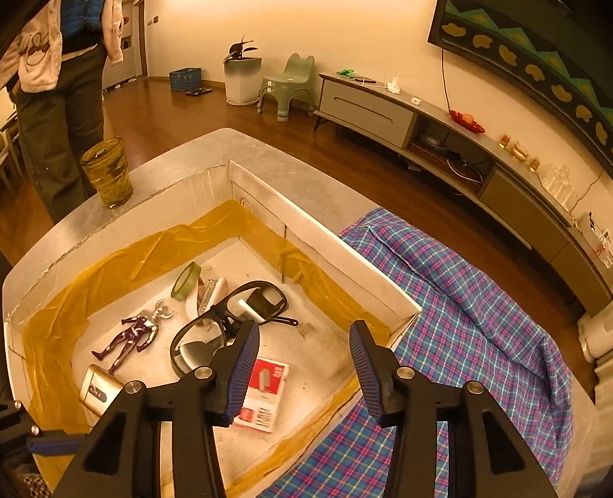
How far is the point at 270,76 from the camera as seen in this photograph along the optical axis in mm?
1510

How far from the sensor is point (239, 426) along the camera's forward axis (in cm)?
17.3

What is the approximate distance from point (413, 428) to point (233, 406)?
0.184ft

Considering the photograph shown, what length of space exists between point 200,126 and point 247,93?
21.82 inches

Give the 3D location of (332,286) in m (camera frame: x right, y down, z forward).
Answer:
(0.022, 0.031, 0.201)

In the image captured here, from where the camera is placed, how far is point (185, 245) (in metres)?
0.241

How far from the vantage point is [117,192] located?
12.76 inches

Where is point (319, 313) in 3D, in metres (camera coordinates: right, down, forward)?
(0.014, 0.068, 0.251)

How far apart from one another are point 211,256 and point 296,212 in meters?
0.150

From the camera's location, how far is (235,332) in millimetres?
220

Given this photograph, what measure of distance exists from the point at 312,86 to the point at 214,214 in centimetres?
180.8

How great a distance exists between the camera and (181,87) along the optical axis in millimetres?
2198

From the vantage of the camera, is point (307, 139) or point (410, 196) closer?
point (410, 196)

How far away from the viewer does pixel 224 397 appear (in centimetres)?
6.4

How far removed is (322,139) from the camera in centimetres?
151.9

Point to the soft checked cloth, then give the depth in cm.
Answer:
[483, 295], 28.5 cm

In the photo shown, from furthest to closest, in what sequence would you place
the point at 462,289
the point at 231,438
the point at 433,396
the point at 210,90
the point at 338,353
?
the point at 210,90
the point at 462,289
the point at 338,353
the point at 231,438
the point at 433,396

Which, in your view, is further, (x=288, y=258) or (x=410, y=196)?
(x=410, y=196)
